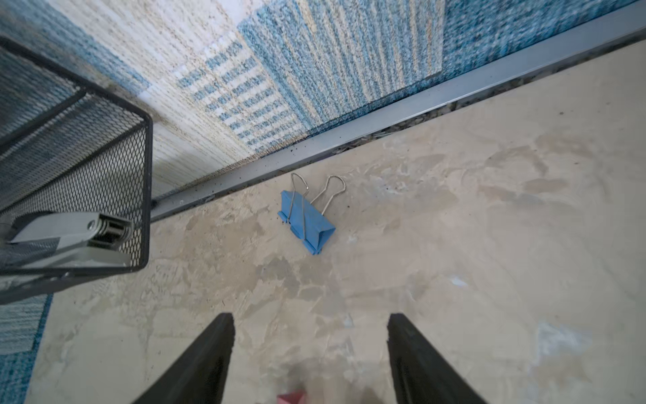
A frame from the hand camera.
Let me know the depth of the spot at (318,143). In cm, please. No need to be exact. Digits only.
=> 22
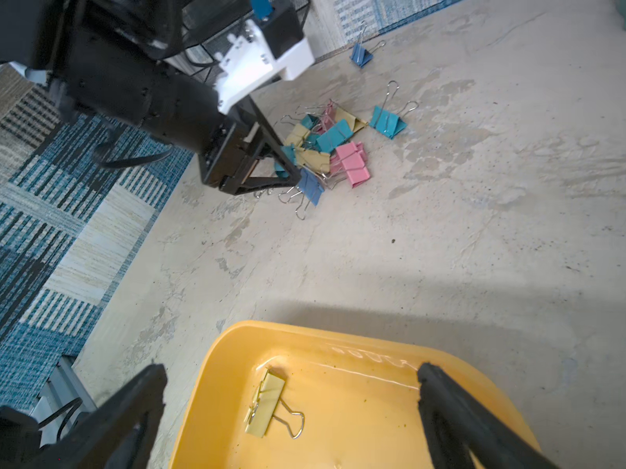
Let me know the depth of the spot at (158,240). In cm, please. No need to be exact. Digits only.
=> 57
